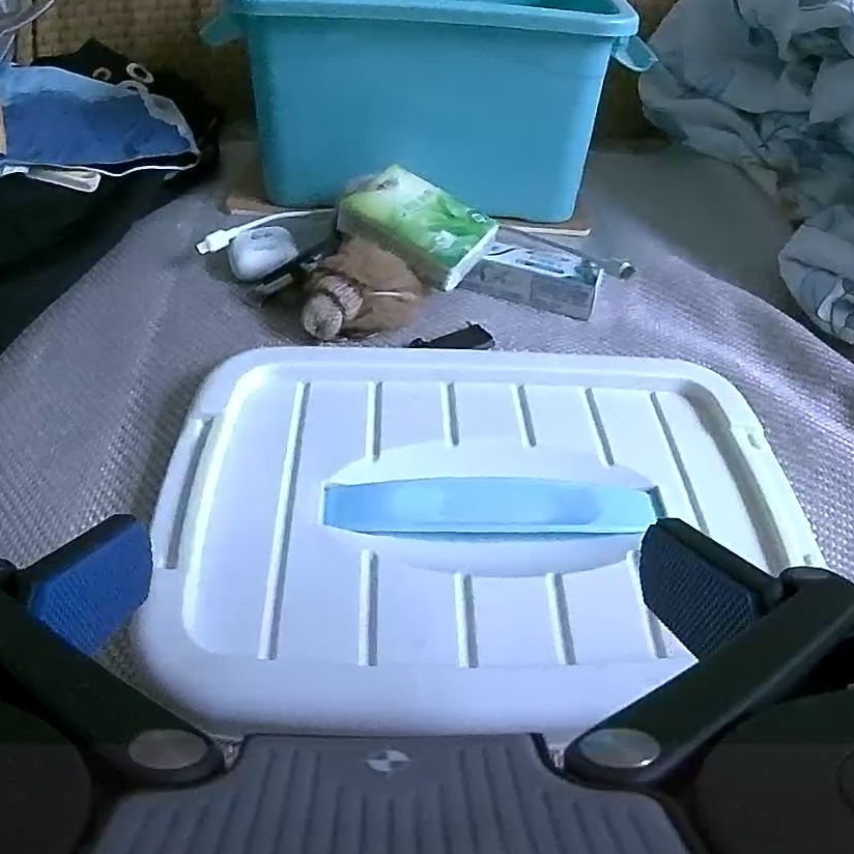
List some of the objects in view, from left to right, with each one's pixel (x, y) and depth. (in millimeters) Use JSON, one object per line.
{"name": "white plastic lid", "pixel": [259, 614], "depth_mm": 250}
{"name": "brown plush toy", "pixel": [364, 288], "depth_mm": 396}
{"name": "green tissue pack", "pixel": [398, 210], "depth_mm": 415}
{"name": "small grey box", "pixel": [564, 283], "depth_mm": 432}

